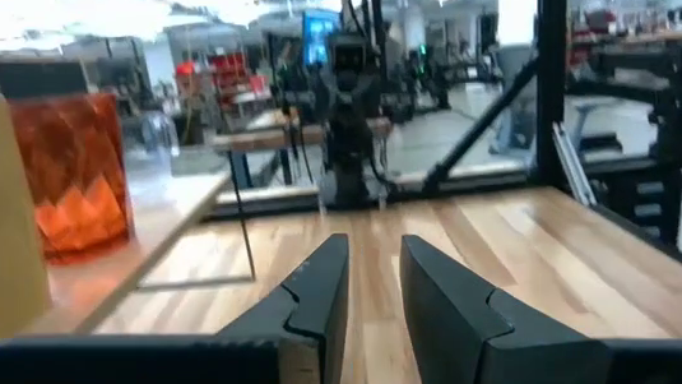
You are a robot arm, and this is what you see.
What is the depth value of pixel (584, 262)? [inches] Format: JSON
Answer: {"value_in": 19.1}
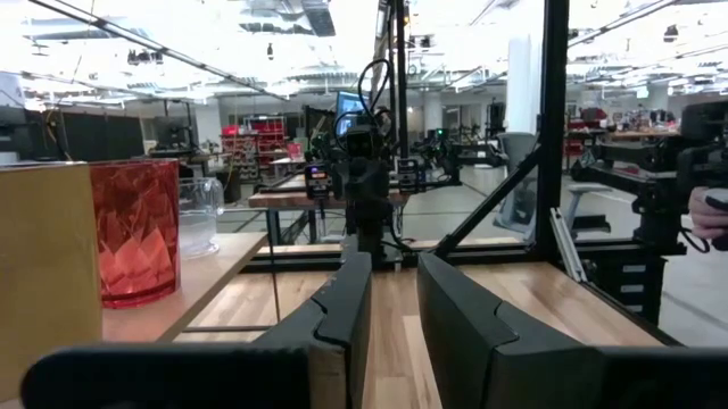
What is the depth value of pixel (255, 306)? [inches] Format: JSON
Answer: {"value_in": 24.1}
